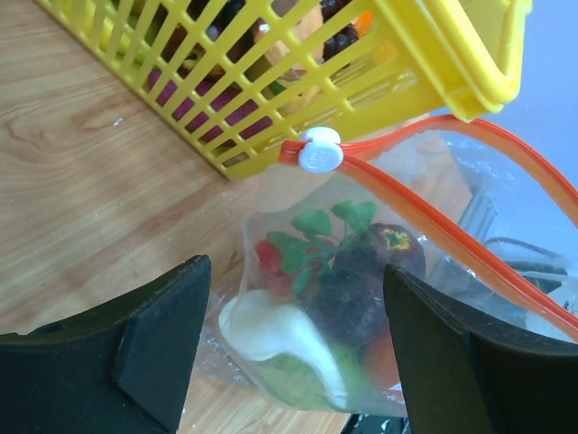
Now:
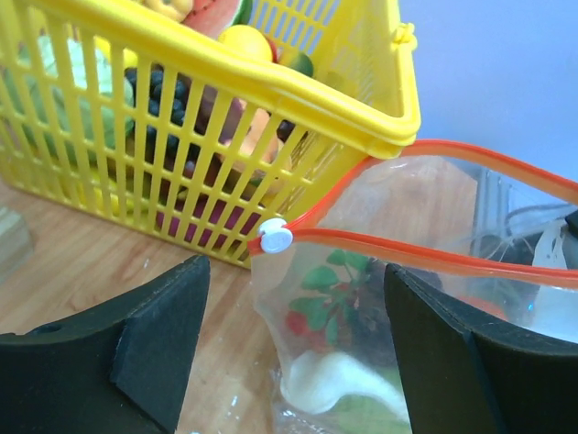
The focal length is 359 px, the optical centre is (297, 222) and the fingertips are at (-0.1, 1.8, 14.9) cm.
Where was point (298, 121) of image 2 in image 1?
[389, 18]
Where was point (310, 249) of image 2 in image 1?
[343, 186]
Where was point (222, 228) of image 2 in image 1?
[221, 119]
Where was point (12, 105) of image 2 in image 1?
out of view
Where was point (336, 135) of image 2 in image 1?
[422, 60]
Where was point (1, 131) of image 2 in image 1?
out of view
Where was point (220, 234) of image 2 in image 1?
[216, 126]
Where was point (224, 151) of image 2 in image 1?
[272, 22]
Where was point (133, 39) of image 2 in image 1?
out of view
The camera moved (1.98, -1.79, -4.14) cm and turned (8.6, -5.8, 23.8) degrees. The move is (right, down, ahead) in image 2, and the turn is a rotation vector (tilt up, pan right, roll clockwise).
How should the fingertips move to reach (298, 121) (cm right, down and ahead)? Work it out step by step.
Same point in image 1: (389, 18)
Lens distortion: small
Without the rotation = (389, 18) rotated by (-8.6, 5.8, -23.8) degrees = (344, 55)
Shift in y = 55 − 121 = -66 px
Pixels from centre = 55 − 222 = -167 px
Depth = (focal length × move down − pixels from centre × move ahead) / shift = (359 × (-1.79) − (-167) × (-4.14)) / (-66) = (-642.61 − 691.38) / (-66) = -1333.99 / (-66) = 20.2 cm
Right of the camera = (x − centre x) × depth / focal length = (298 − 297) × 20.2 / 359 = 0.1 cm
Down from the camera = (y − centre y) × depth / focal length = (121 − 222) × 20.2 / 359 = -5.7 cm
Offset = (right, down, depth) − fingertips = (0.1, -5.7, 20.2) − (-0.1, 1.8, 14.9) = (0.2, -7.5, 5.3) cm
Between the fingers? no
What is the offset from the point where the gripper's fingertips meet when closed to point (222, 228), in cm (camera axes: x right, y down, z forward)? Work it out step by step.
Same point in image 1: (221, 119)
Lens distortion: small
Without the rotation = (221, 119) rotated by (-8.6, 5.8, -23.8) degrees = (236, 205)
Shift in y = 205 − 228 = -23 px
Pixels from centre = 205 − 222 = -17 px
Depth = (focal length × move down − pixels from centre × move ahead) / shift = (359 × (-1.79) − (-17) × (-4.14)) / (-23) = (-642.61 − 70.38) / (-23) = -712.99 / (-23) = 31.0 cm
Right of the camera = (x − centre x) × depth / focal length = (222 − 297) × 31.0 / 359 = -6.5 cm
Down from the camera = (y − centre y) × depth / focal length = (228 − 222) × 31.0 / 359 = 0.5 cm
Offset = (right, down, depth) − fingertips = (-6.5, 0.5, 31.0) − (-0.1, 1.8, 14.9) = (-6.4, -1.3, 16.1) cm
Between the fingers? no
